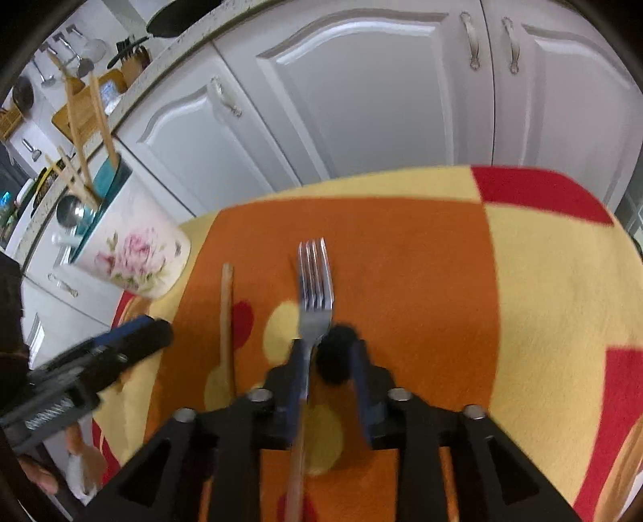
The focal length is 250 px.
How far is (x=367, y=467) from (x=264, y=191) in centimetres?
64.9

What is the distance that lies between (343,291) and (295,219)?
3.31 inches

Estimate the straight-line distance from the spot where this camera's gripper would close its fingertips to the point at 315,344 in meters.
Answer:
0.017

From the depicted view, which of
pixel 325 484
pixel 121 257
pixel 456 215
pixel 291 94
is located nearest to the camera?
pixel 325 484

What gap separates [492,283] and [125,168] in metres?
0.307

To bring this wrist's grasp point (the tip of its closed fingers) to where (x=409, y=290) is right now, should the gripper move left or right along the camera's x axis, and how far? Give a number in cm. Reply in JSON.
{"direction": "right", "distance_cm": 4.9}

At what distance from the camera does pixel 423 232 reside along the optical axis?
0.496ft

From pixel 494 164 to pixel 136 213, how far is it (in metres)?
0.586

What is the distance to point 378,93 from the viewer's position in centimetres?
32.1

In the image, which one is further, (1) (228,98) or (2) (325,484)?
(1) (228,98)

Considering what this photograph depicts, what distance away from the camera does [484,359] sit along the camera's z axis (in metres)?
0.104

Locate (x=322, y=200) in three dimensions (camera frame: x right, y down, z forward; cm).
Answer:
(-0.1, -7.1, 20.0)

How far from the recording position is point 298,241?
0.619 feet

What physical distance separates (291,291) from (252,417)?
108 mm

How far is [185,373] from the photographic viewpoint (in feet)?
0.566

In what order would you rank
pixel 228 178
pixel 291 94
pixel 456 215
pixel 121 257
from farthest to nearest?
pixel 228 178 > pixel 291 94 > pixel 121 257 > pixel 456 215

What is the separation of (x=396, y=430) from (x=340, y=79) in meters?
0.461

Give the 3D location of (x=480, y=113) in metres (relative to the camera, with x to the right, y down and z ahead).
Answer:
(0.274, -0.301, 0.289)

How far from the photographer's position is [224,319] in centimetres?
17.5

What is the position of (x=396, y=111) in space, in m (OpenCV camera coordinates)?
(0.129, -0.307, 0.346)

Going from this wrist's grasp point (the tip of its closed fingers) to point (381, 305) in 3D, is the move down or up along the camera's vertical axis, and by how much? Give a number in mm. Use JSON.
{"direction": "up", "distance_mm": 24}

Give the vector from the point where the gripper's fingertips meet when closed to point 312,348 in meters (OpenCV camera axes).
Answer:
(-0.008, 0.002, 0.015)

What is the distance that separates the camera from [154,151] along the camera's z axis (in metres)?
0.499

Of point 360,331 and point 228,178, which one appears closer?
point 360,331

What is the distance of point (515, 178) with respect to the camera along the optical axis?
14.0 cm

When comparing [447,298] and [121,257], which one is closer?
[447,298]

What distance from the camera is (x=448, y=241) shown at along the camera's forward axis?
0.142m
